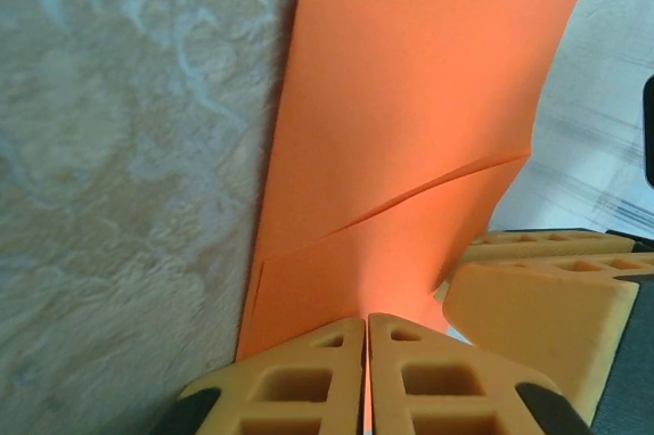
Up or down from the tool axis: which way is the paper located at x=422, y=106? up
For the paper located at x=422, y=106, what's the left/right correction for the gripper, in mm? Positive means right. +10
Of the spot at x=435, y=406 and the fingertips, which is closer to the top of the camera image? the fingertips
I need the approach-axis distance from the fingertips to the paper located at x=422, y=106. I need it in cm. 0.7
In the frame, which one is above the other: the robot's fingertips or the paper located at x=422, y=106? the paper located at x=422, y=106
